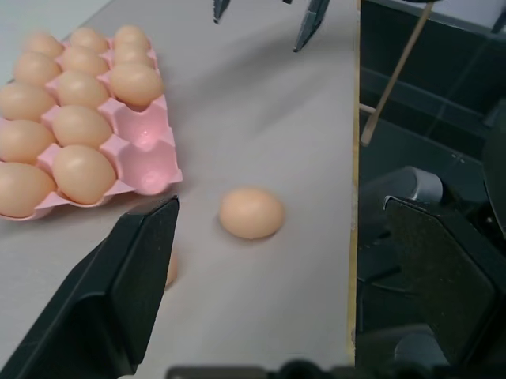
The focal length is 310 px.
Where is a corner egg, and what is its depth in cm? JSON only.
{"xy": [83, 173], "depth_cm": 21.5}
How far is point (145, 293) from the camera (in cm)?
7.4
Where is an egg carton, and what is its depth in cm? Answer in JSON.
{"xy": [139, 149], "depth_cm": 25.4}
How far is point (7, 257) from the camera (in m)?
0.211
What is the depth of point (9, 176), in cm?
20.5
